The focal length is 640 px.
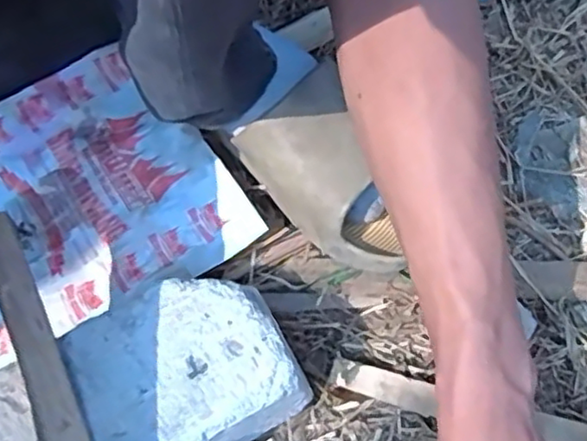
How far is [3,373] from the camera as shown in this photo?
0.41 m

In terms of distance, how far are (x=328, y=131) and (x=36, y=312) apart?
8.06 inches

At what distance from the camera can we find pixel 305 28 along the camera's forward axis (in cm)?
55.4

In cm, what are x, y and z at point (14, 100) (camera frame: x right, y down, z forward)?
(-20.3, -8.9, 54.2)

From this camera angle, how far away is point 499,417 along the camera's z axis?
29.4cm

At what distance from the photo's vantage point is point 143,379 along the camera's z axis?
390 millimetres

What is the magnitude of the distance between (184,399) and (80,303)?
5.05 inches

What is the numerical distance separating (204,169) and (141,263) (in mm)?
80

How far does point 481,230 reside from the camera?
302 millimetres

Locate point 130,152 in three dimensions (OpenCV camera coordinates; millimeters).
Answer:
(-113, -49, 509)

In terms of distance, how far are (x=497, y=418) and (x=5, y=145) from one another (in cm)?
41.6

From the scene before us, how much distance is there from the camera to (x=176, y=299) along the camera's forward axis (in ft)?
1.34

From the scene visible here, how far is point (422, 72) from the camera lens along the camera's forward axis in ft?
0.99

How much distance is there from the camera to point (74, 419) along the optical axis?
378 millimetres

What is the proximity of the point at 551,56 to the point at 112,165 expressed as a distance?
35.5 centimetres

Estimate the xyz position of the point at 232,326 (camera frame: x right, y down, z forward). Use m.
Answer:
(-0.033, 0.065, 0.396)

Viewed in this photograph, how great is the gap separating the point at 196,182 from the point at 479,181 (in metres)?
0.25

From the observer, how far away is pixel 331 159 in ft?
1.42
